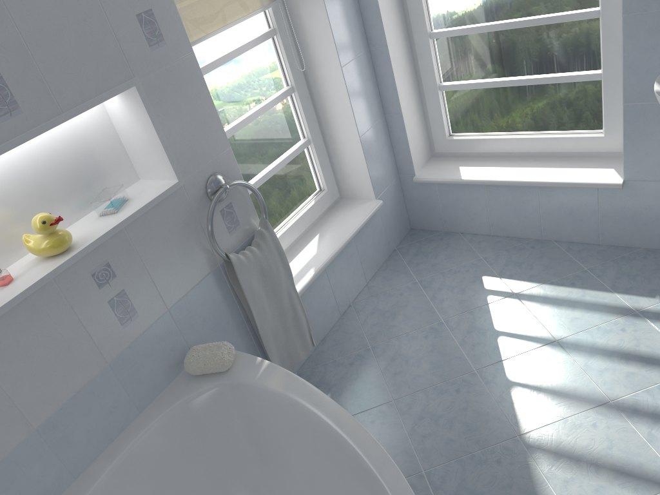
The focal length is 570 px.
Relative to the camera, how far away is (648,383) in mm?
1917

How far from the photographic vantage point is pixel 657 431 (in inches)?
69.5

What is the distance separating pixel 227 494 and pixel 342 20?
1916 millimetres

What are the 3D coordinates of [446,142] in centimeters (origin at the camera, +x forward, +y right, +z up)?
(295, 60, 54)

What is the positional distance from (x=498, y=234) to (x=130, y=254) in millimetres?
1848

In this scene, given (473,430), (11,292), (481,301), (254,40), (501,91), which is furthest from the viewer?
(501,91)

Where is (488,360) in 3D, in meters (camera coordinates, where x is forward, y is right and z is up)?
(2.20, 0.61, -0.43)

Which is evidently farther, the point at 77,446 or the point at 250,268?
the point at 250,268

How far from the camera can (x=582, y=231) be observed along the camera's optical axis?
2610mm

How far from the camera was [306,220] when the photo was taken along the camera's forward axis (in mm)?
2696

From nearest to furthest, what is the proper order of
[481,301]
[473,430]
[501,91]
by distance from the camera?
[473,430] < [481,301] < [501,91]

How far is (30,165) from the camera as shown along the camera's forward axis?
1.64 m

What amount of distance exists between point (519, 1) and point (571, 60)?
13.1 inches

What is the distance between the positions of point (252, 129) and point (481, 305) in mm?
1230

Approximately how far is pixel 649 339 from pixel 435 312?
2.71 ft

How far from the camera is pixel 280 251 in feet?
7.07

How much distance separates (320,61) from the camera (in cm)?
253

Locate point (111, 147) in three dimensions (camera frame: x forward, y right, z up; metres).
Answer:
(1.84, -0.70, 0.32)

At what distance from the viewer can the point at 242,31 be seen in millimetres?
2276

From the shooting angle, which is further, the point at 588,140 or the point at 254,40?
the point at 588,140

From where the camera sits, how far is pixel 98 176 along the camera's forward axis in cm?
182

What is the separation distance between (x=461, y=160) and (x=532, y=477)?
1.66m

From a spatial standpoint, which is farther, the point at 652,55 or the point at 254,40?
the point at 254,40
